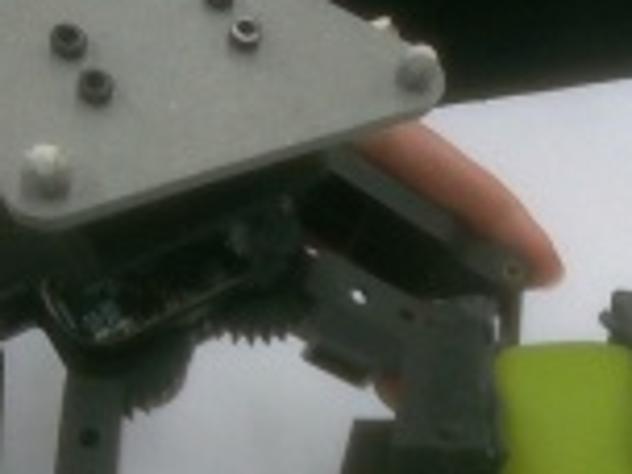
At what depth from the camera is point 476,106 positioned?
1.673 ft

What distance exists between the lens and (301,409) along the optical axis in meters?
0.33

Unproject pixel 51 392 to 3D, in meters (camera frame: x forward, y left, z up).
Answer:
(0.363, 0.099, -0.060)

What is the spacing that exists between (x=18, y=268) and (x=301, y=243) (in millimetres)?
52

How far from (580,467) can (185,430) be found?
265 mm

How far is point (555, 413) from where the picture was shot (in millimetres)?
90

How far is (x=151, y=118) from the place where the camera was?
0.445 feet

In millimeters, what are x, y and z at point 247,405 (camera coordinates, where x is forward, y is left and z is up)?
(339, 24, -63)

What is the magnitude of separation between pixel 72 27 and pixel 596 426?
0.299ft

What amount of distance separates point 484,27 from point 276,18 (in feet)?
3.20

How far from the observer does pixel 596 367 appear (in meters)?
0.10

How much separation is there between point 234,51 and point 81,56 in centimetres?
2.1

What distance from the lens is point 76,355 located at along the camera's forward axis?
167 millimetres

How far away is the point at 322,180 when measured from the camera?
0.615 ft

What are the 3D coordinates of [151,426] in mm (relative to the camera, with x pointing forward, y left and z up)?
(337, 58, -69)

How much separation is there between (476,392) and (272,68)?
0.227ft

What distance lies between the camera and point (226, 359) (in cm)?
36.1

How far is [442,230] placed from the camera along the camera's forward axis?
0.20 m
